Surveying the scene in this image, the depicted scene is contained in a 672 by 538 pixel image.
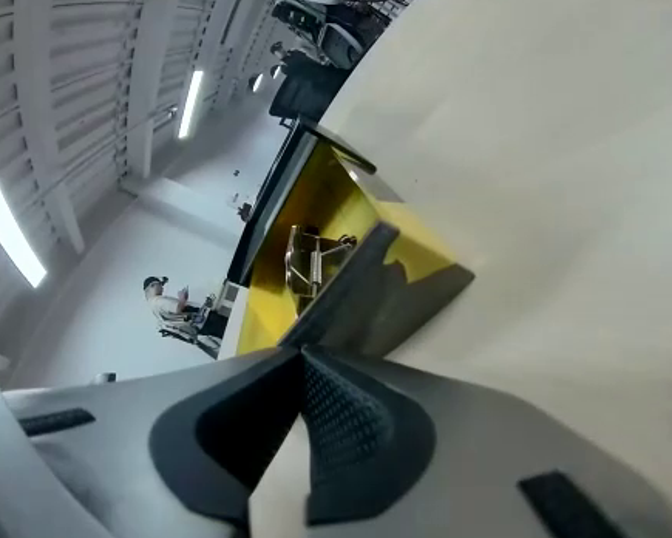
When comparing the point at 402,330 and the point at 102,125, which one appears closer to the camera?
the point at 402,330

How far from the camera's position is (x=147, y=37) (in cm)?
121.6

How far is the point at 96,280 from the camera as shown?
78.96 inches

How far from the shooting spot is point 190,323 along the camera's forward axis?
2.12 m

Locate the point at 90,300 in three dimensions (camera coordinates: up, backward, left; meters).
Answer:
(-0.521, -1.890, 2.863)

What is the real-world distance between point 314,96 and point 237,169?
3.40 metres

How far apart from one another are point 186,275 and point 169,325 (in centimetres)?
107.3

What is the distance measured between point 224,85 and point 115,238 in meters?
3.44

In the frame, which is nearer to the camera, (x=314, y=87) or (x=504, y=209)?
(x=504, y=209)

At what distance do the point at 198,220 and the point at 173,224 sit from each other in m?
0.41

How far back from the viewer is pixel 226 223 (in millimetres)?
3413

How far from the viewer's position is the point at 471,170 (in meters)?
0.11

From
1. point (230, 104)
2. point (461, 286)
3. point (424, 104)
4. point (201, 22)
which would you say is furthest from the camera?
point (230, 104)

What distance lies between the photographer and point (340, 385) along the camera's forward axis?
8.3 centimetres

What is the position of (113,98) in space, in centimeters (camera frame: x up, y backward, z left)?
(188.3, -146.2, 252.2)

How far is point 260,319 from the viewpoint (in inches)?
8.91

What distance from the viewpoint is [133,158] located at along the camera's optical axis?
7.938 feet
